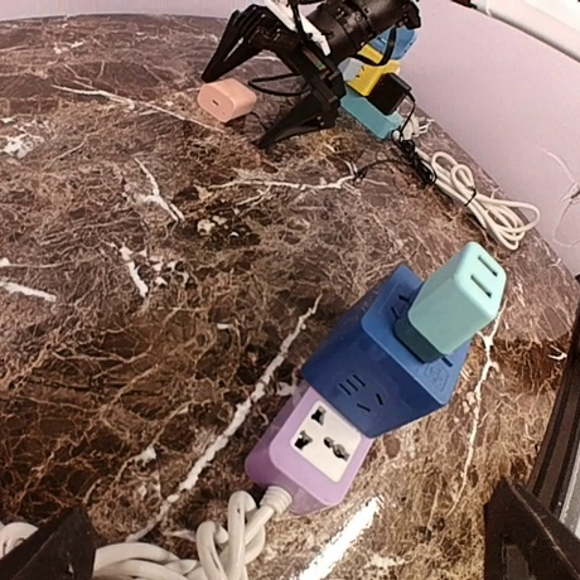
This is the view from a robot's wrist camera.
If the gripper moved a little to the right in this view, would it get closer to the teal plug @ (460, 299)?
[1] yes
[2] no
1
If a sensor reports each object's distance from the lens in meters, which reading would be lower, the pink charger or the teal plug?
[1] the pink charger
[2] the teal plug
2
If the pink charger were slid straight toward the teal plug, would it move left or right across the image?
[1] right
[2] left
1
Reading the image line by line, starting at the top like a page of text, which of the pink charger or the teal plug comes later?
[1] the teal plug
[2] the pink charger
1
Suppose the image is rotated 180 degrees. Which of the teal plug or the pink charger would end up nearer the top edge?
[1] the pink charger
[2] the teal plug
2
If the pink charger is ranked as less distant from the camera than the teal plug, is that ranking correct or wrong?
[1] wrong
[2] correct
1
